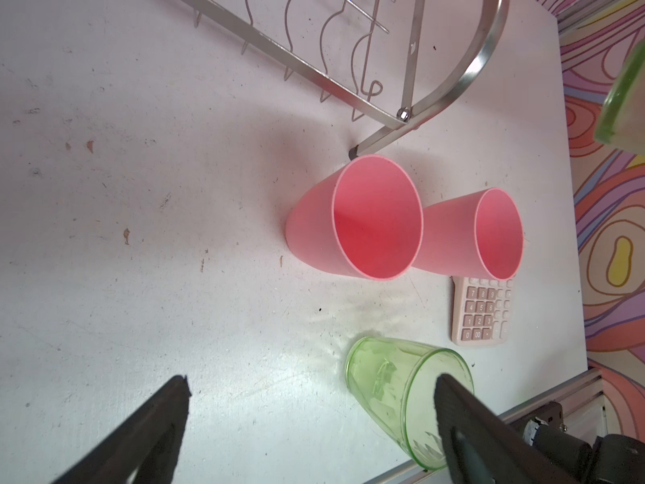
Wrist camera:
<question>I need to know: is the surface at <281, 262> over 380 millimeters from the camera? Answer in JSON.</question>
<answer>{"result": false}</answer>
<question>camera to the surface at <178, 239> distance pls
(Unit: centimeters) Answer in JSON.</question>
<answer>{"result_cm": 21}</answer>
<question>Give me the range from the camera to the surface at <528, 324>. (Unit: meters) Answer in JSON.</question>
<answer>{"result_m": 0.47}</answer>
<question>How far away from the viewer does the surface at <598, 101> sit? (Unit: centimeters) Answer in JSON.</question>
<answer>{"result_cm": 61}</answer>
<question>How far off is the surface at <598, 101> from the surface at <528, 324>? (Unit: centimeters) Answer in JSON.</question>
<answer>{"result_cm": 51}</answer>
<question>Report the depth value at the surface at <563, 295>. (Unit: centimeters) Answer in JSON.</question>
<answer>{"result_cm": 53}</answer>
